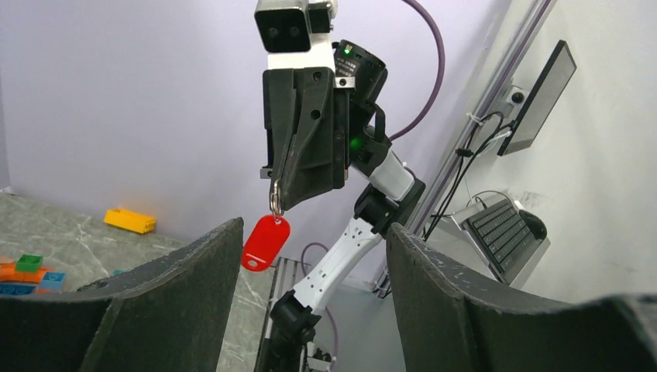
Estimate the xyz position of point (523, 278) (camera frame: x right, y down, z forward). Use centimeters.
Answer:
(40.7, 18.8, 68.9)

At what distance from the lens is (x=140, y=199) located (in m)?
0.865

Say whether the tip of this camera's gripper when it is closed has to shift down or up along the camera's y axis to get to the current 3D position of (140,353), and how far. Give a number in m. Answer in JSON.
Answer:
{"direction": "down", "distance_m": 0.017}

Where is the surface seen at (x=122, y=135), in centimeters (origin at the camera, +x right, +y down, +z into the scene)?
(-48.9, -12.6, 78.8)

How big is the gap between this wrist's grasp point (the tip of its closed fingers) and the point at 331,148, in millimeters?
141

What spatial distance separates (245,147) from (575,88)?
2.887ft

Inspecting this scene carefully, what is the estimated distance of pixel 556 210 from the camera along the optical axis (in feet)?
3.521

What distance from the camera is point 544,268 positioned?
3.930 ft

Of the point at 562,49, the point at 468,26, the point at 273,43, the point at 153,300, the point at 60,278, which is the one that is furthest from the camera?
the point at 468,26

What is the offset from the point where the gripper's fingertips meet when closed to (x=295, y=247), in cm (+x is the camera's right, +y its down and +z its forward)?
(-8.4, 15.0, 79.4)

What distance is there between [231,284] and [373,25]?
728 millimetres

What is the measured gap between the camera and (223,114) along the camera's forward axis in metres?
0.767

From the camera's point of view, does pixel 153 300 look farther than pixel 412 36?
No

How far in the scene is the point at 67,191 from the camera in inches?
33.55

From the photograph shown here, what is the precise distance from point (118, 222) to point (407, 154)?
74.8 cm

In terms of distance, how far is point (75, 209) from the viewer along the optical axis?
0.866 metres

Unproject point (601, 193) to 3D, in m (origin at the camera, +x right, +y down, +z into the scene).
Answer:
(0.868, 0.017, 1.047)

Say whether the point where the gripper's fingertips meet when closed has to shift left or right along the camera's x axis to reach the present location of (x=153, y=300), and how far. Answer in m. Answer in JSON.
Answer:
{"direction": "left", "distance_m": 0.032}

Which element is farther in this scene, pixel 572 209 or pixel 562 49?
pixel 572 209

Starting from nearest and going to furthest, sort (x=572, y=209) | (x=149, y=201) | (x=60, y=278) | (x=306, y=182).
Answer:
(x=306, y=182) → (x=60, y=278) → (x=149, y=201) → (x=572, y=209)

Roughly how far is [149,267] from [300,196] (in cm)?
15.9

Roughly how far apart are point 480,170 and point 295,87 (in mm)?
865

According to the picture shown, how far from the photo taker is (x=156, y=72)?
0.725 metres

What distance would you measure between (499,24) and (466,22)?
7.6 cm

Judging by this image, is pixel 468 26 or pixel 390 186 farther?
pixel 468 26

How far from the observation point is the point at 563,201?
3.473ft

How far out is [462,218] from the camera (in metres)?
0.711
